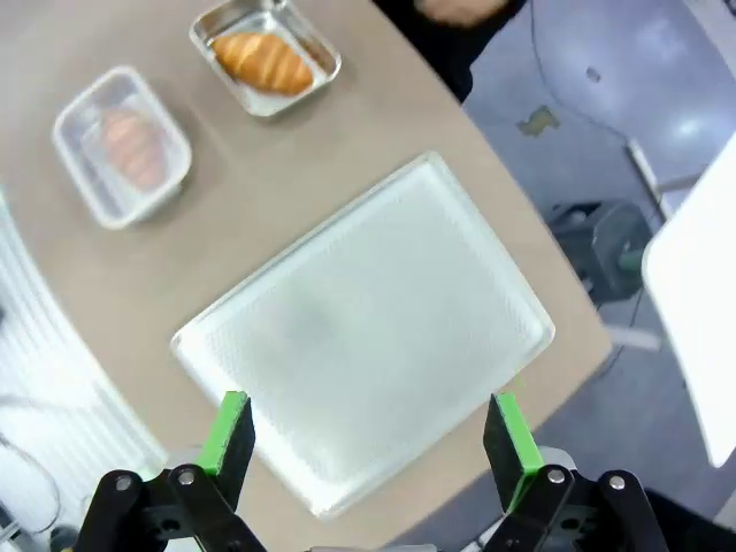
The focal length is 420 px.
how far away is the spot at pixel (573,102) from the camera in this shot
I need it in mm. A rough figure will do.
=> 1545 mm.
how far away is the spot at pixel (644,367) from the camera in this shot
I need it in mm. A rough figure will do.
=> 1586 mm.
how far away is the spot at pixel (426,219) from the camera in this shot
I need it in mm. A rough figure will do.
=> 517 mm.
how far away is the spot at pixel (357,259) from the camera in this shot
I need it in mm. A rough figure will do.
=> 503 mm.
